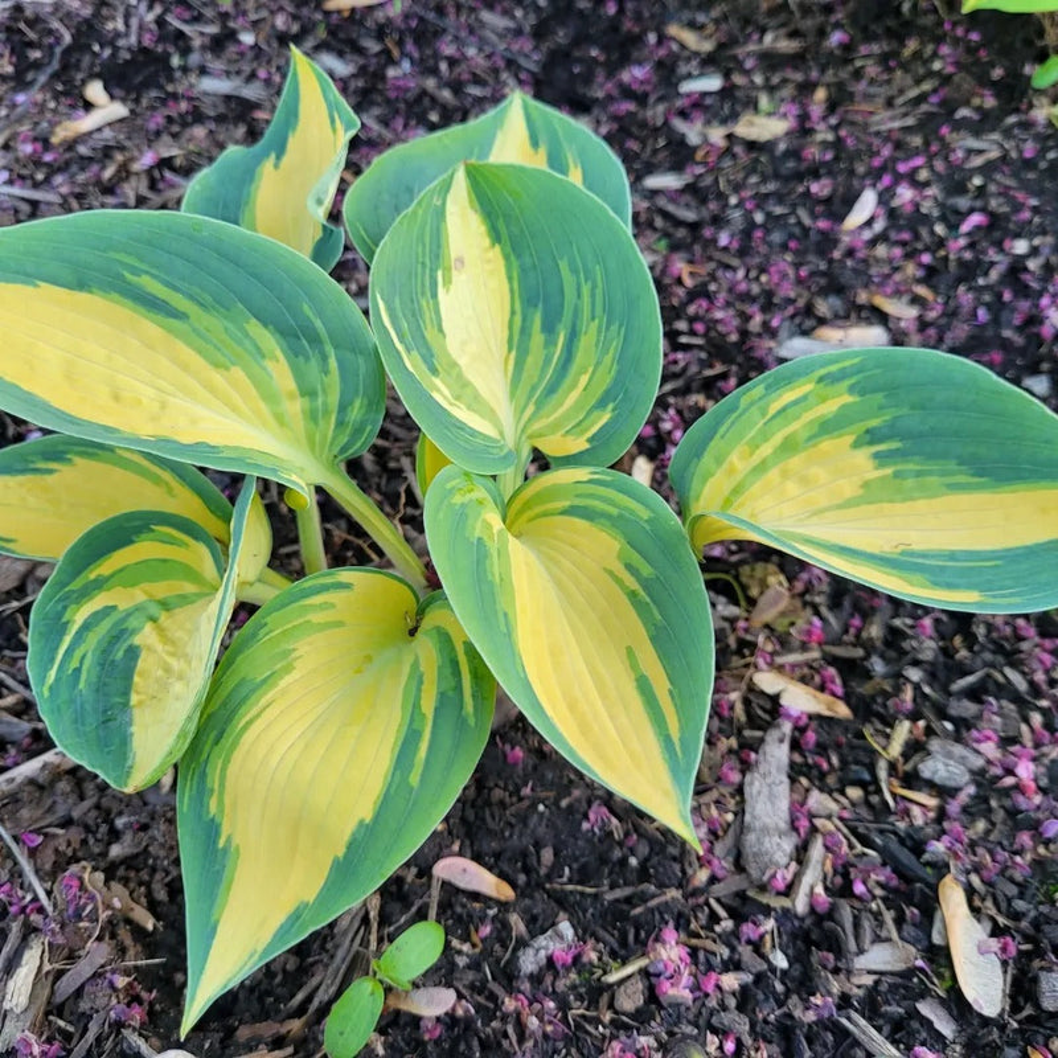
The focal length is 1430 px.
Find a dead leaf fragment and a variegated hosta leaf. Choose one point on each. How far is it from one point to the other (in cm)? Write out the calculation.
Dead leaf fragment: at (968, 954), depth ≈ 40.6 cm
Variegated hosta leaf: at (322, 763), depth ≈ 37.2 cm
Gap across the image ≈ 18.8 cm
Depth gap = 40.6 - 37.2 = 3.4 cm
Distance = √(gap across the image² + depth gap²) = √(18.8² + 3.4²) = 19.1 cm
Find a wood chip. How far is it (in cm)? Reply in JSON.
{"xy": [769, 807], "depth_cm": 43.4}
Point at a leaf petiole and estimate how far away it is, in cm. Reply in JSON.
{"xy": [376, 527], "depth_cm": 43.9}
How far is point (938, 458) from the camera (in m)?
0.370
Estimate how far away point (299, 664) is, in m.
0.383
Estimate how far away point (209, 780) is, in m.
0.371
